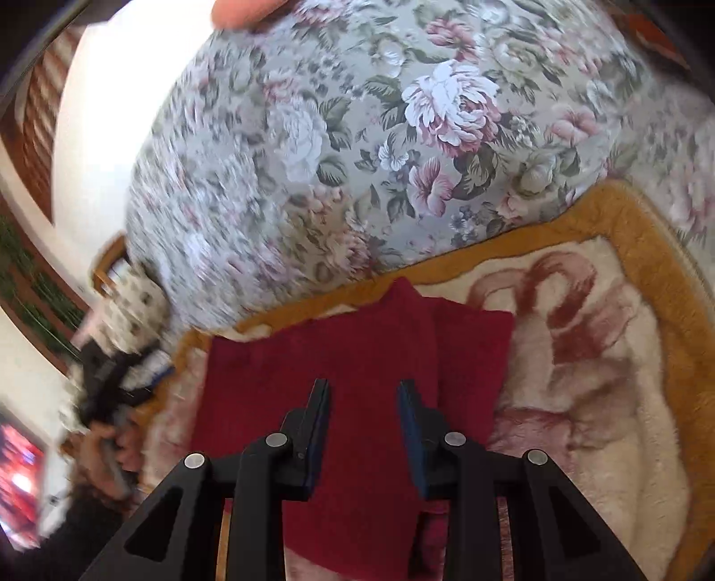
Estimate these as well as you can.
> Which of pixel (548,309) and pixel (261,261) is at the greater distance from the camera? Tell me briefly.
pixel (261,261)
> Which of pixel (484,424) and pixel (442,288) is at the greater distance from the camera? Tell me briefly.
pixel (442,288)
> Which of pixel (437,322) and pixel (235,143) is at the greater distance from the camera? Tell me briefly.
pixel (235,143)
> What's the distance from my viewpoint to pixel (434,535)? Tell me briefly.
Maybe 129 millimeters.
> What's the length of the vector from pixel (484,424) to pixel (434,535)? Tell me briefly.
Straight line: 80 millimeters.
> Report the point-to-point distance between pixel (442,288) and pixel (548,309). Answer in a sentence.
It comes to 126 millimeters.
